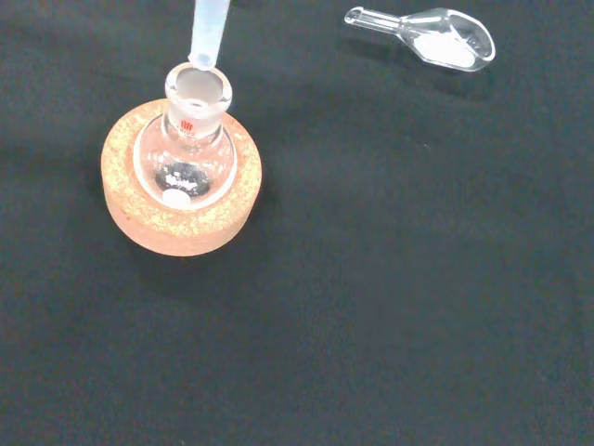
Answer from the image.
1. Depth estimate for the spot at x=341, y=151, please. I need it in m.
0.347 m
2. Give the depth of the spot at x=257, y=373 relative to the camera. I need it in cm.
28.4 cm
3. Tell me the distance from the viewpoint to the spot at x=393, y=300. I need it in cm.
31.8 cm
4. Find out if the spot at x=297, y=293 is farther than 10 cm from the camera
yep
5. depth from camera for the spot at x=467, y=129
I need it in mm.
380 mm
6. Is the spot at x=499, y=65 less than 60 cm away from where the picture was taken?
yep
